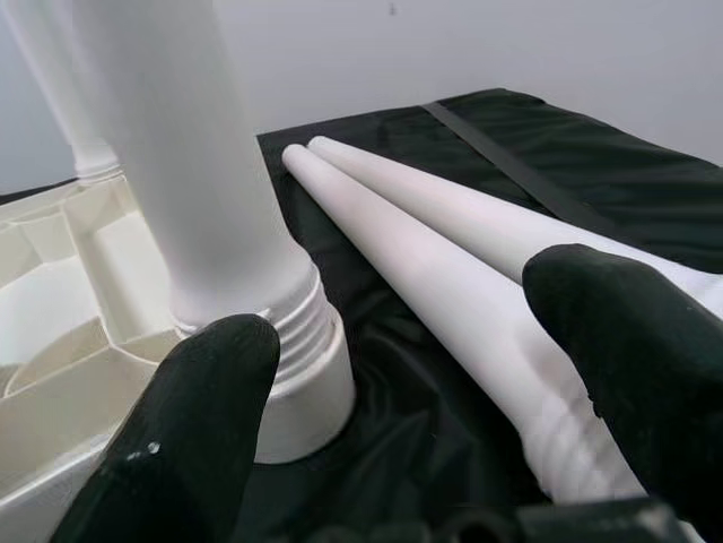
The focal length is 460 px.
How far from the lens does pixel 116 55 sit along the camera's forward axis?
10.2cm

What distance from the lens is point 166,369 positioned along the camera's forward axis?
0.241ft

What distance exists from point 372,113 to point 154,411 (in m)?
0.559

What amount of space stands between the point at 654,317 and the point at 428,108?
54.9 centimetres

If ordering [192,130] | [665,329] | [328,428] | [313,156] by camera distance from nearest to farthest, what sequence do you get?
[665,329] < [192,130] < [328,428] < [313,156]

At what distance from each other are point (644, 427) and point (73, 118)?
50.2cm

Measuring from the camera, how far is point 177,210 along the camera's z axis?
0.401 ft

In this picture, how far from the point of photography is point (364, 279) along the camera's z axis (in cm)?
26.6

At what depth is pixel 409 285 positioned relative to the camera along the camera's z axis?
211 millimetres

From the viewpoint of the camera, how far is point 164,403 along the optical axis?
0.066m

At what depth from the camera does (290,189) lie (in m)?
0.413

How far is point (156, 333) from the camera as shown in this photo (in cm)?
16.0

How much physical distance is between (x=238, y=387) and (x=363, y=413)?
0.380ft

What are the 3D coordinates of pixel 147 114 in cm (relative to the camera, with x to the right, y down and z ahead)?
(-5.1, -3.6, 10.9)

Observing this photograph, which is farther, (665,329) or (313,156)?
(313,156)

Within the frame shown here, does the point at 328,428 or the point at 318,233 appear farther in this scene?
the point at 318,233

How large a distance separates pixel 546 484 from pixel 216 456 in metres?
0.090

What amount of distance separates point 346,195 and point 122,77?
0.673ft

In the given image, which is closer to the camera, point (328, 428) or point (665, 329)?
point (665, 329)

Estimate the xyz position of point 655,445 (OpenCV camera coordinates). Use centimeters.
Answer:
(4.2, 2.6, 6.5)

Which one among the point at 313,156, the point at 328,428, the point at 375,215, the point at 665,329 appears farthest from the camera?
the point at 313,156

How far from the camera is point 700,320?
0.216 feet

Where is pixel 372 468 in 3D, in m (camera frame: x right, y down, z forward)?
(0.004, 0.072, 0.161)
